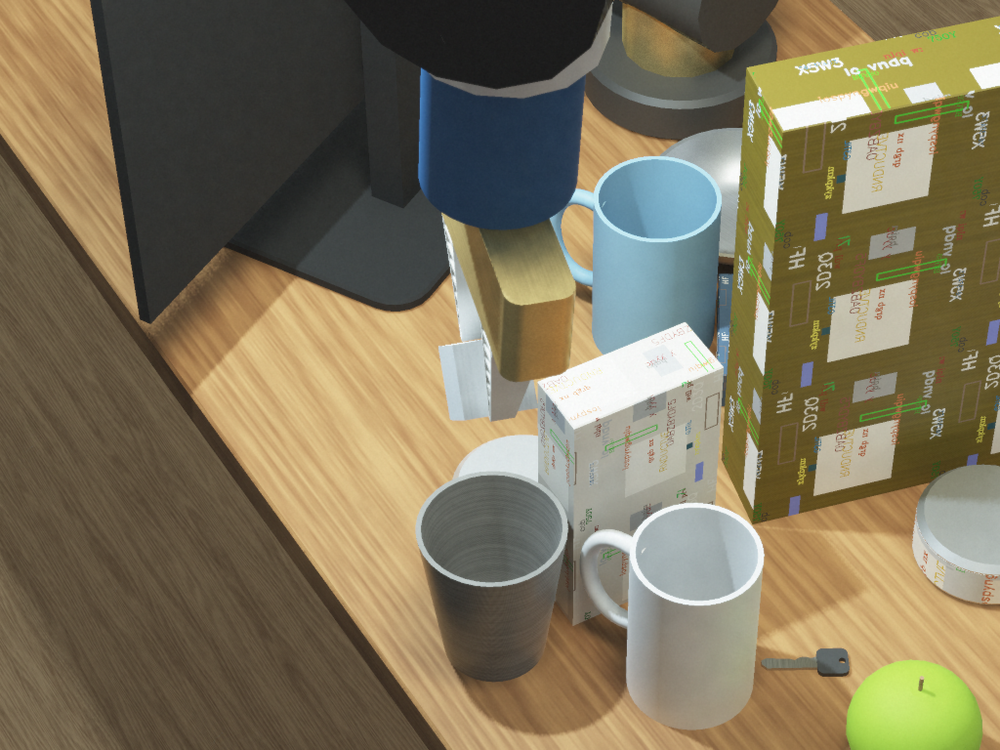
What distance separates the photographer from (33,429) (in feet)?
9.75

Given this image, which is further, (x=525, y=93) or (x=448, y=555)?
(x=448, y=555)

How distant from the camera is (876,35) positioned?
3.42 metres

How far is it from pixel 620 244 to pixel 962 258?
8.96 inches

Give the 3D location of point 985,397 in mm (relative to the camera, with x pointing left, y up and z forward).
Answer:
(-286, -14, 1606)

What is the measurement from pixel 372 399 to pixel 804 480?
0.917ft

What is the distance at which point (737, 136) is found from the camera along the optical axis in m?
1.83

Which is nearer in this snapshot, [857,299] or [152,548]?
[857,299]

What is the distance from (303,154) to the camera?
171.4 cm

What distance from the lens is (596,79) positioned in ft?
6.14

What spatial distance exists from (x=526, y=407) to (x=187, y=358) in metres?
0.59

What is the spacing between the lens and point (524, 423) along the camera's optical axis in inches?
66.46

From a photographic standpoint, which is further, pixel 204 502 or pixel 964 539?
pixel 204 502

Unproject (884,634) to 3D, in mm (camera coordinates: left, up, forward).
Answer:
(-221, -149, 1568)

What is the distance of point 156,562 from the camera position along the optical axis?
2.84m

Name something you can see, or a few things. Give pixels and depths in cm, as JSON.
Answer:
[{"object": "cup", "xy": [492, 548], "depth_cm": 155.9}, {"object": "box", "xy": [627, 447], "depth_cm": 148.9}]

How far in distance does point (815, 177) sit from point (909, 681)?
27.5 centimetres

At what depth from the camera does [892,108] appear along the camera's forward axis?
1.42 metres
